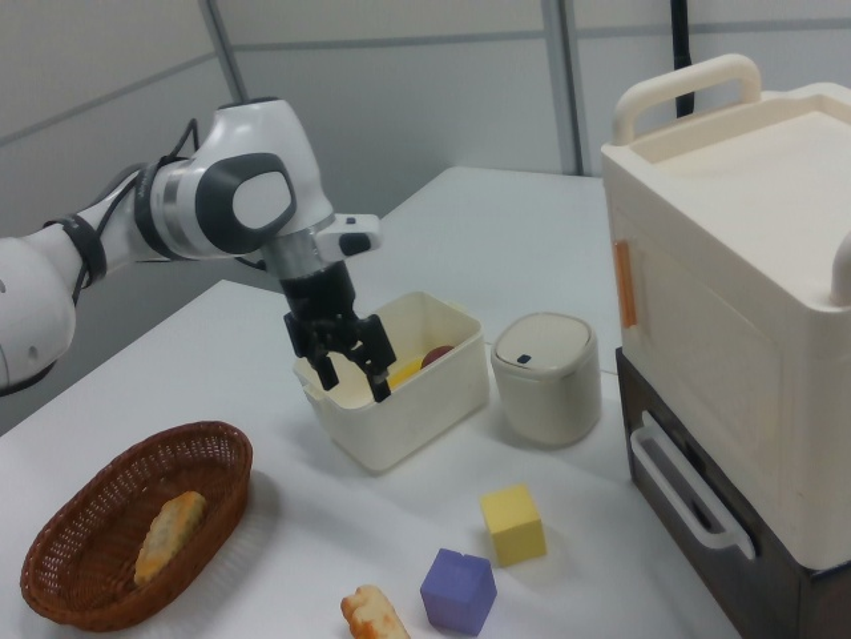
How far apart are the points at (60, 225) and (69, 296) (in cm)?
14.3
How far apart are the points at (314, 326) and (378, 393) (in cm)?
10.5
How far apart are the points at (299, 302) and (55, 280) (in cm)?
29.4
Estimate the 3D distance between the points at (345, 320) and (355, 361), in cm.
4.9
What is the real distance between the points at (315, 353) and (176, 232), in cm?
24.5
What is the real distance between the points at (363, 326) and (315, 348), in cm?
9.5
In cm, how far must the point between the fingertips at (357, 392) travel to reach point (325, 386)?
4.6
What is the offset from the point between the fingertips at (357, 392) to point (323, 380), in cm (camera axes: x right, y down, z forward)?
-4.1, -1.3, 1.8
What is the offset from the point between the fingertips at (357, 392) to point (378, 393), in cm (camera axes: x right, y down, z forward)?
2.7, -0.2, -4.4
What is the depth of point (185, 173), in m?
0.739
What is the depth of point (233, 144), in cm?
75.5
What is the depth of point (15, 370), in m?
0.575
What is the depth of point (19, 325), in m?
0.568
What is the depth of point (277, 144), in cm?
78.4
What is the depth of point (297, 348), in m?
0.961
